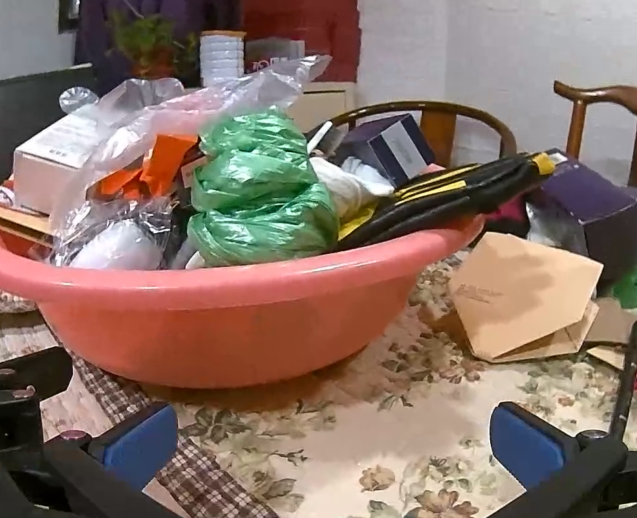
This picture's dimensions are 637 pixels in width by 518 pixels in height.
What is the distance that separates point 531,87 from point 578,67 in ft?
0.546

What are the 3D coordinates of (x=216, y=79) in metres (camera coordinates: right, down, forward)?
(-0.289, -0.507, 1.282)

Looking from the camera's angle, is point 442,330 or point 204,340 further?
point 442,330

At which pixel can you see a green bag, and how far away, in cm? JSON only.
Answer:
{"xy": [258, 201], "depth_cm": 21.1}

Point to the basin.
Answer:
(219,317)

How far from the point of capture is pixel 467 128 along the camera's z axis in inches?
56.25

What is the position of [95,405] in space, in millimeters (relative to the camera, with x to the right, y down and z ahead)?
(-135, 85, 260)

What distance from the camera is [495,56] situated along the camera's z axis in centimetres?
134.5

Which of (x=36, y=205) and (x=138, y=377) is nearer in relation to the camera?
(x=138, y=377)

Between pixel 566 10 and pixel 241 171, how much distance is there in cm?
137.9

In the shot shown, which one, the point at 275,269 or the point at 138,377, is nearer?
the point at 275,269

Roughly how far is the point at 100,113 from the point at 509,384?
1.186 feet

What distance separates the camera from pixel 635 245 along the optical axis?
0.342 m

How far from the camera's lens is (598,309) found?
1.068ft

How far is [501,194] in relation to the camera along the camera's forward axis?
210 millimetres

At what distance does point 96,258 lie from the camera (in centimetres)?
24.9

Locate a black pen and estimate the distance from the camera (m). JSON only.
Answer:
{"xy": [626, 375], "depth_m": 0.257}

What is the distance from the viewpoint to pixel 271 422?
25.1 cm

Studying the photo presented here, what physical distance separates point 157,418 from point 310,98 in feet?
4.744

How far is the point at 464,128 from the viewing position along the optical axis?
1.433 metres
